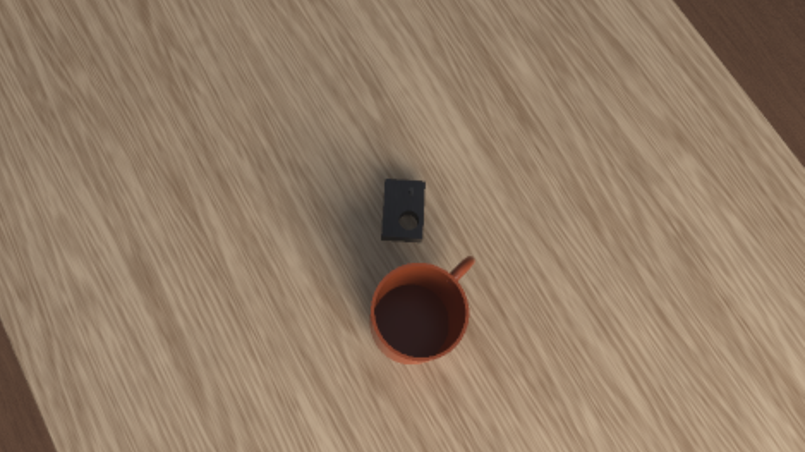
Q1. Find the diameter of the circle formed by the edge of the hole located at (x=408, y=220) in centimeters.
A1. 2.1

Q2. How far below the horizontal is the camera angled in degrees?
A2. 75

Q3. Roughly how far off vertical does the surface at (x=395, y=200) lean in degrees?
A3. 90

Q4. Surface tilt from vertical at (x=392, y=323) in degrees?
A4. 90

